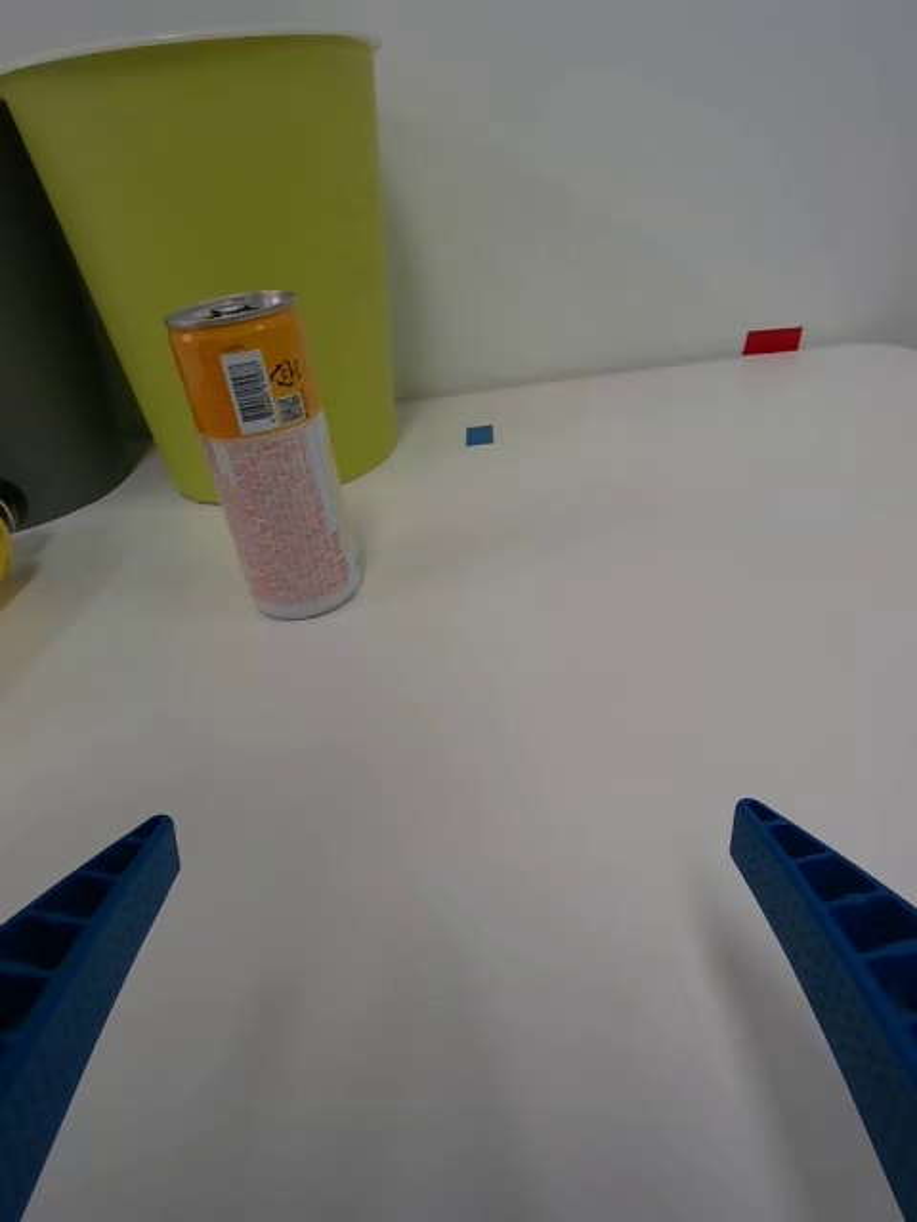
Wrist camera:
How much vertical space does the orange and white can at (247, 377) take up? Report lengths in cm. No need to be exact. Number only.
13
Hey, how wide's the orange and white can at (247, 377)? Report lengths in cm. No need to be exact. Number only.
5
